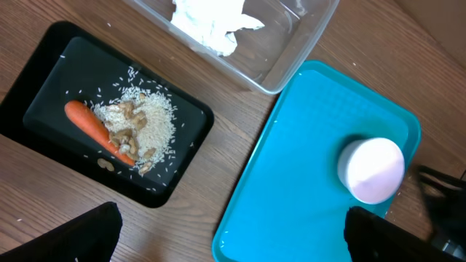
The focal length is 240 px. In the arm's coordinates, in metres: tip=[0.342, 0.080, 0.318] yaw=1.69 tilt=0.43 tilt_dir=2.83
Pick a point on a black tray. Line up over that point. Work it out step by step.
Black tray: at (73, 65)
Where the gripper would land: (199, 139)
Error right in the image ≈ -0.196 m
Error up in the image ≈ 0.120 m
Image right, in the arm's axes = (cos(yaw), sin(yaw)) = (cos(1.69), sin(1.69)) = (-0.119, 0.993)
Image up, in the arm's axes = (-sin(yaw), cos(yaw)) = (-0.993, -0.119)
Move = error right * image right + error up * image up = -0.196 * (-0.119, 0.993) + 0.120 * (-0.993, -0.119) = (-0.096, -0.209) m
Target = tip + move = (0.342, 0.080) + (-0.096, -0.209) = (0.246, -0.129) m
Distance to move = sqrt((-0.096)^2 + (-0.209)^2) = 0.230 m
Lined up before the move (within 0.02 m)? 0.230 >= 0.02, so no
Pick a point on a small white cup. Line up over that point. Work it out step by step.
Small white cup: at (371, 161)
Where the gripper would land: (199, 139)
Error right in the image ≈ 0.308 m
Error up in the image ≈ -0.039 m
Image right, in the arm's axes = (cos(yaw), sin(yaw)) = (cos(1.69), sin(1.69)) = (-0.119, 0.993)
Image up, in the arm's axes = (-sin(yaw), cos(yaw)) = (-0.993, -0.119)
Move = error right * image right + error up * image up = 0.308 * (-0.119, 0.993) + (-0.039) * (-0.993, -0.119) = (0.002, 0.310) m
Target = tip + move = (0.342, 0.080) + (0.002, 0.310) = (0.344, 0.390) m
Distance to move = sqrt(0.002^2 + 0.310^2) = 0.310 m
Lined up before the move (within 0.02 m)? 0.310 >= 0.02, so no
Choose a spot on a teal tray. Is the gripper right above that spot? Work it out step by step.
Teal tray: at (282, 225)
Where the gripper would land: (199, 139)
Error right in the image ≈ 0.156 m
Error up in the image ≈ -0.167 m
Image right, in the arm's axes = (cos(yaw), sin(yaw)) = (cos(1.69), sin(1.69)) = (-0.119, 0.993)
Image up, in the arm's axes = (-sin(yaw), cos(yaw)) = (-0.993, -0.119)
Move = error right * image right + error up * image up = 0.156 * (-0.119, 0.993) + (-0.167) * (-0.993, -0.119) = (0.147, 0.175) m
Target = tip + move = (0.342, 0.080) + (0.147, 0.175) = (0.489, 0.255) m
Distance to move = sqrt(0.147^2 + 0.175^2) = 0.229 m
Lined up (within 0.02 m)? 0.229 >= 0.02, so no
